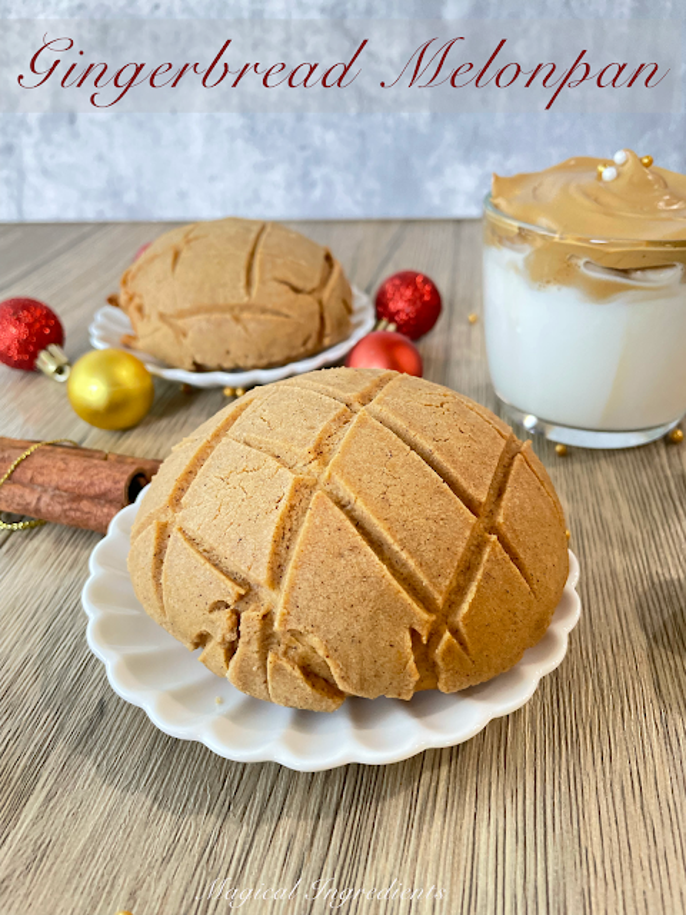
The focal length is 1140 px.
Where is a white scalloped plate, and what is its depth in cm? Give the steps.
Location: (275, 725)
Opposite edges: (90, 648), (523, 704)
Span in the image = sqrt((523 - 90)^2 + (704 - 648)^2) = 437 px
Actual span ≈ 10.8 cm
Depth = focal length * actual span / span in the image = 1140 * 10.8 / 437 = 28.2 cm
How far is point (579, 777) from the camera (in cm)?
28.3
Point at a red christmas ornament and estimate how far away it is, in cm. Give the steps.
Location: (386, 353)
Opposite edges: (350, 350), (420, 358)
Span in the image = sqrt((420 - 350)^2 + (358 - 350)^2) = 70 px
Actual span ≈ 2.6 cm
Depth = focal length * actual span / span in the image = 1140 * 2.6 / 70 = 42.3 cm
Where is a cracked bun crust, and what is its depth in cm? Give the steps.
Location: (352, 541)
Opposite edges: (133, 541), (566, 541)
Span in the image = 566 - 133 = 433 px
Actual span ≈ 10.7 cm
Depth = focal length * actual span / span in the image = 1140 * 10.7 / 433 = 28.2 cm
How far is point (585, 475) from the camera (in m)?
0.39
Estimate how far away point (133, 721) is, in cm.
29.8
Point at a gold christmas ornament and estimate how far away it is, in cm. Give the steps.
Location: (110, 389)
Opposite edges: (70, 373), (150, 403)
Span in the image = sqrt((150 - 70)^2 + (403 - 373)^2) = 85 px
Actual span ≈ 3.1 cm
Depth = focal length * actual span / span in the image = 1140 * 3.1 / 85 = 41.6 cm
